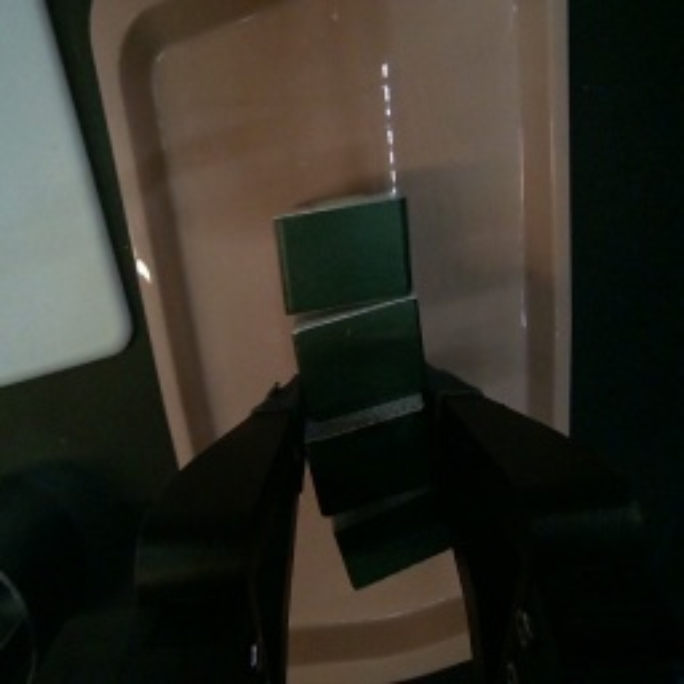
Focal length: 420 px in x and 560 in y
distance camera the white cutting board at (54, 215)
[A] 33.4 centimetres
[B] 14.9 centimetres
[C] 22.3 centimetres
[D] 50.0 centimetres
Answer: B
I'd like the distance from the camera to the spot at (508, 65).
[A] 8.4 centimetres
[B] 14.8 centimetres
[C] 4.8 centimetres
Answer: B
the depth at the spot at (452, 207)?
[A] 58.6 centimetres
[B] 30.4 centimetres
[C] 112.7 centimetres
[D] 15.8 centimetres
Answer: D
Between the pink tray at (231, 161) and the sushi roll at (351, 295), which is at greater depth?
[A] the pink tray
[B] the sushi roll
Answer: A
Along the viewing direction, how far away is the spot at (281, 479)?
[A] 9.7 centimetres
[B] 5.2 centimetres
Answer: A
How far does the spot at (335, 404) lie from the point of view of this shot?
[A] 21.8 centimetres
[B] 11.4 centimetres
Answer: B
